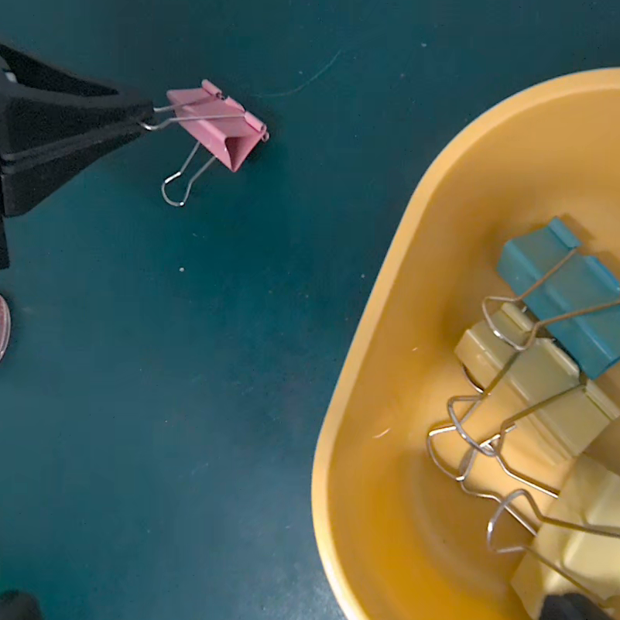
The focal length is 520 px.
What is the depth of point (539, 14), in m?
0.221
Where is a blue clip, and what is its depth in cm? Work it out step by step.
Location: (606, 334)
Edge pixels: (546, 320), (606, 266)
Apparent size = sqrt((606 - 546)**2 + (320 - 266)**2) = 81 px
True size ~ 2.7 cm
Depth = focal length * true size / apparent size = 520 * 2.7 / 81 = 17.3 cm
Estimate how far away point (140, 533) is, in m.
0.273
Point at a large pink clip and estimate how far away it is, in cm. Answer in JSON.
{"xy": [214, 118], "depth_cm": 27.2}
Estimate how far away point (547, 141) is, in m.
0.171
